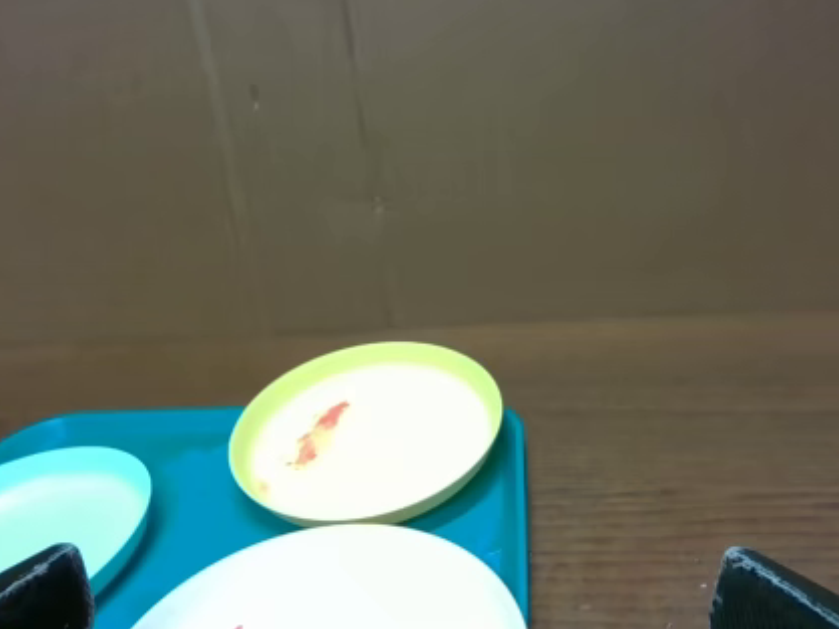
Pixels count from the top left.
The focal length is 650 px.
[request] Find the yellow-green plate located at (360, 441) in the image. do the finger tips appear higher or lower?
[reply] Lower
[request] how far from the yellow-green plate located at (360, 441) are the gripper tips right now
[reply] Approximately 14.2 inches
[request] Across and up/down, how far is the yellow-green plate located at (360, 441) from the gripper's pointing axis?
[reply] 1.1 inches to the left, 6.9 inches down
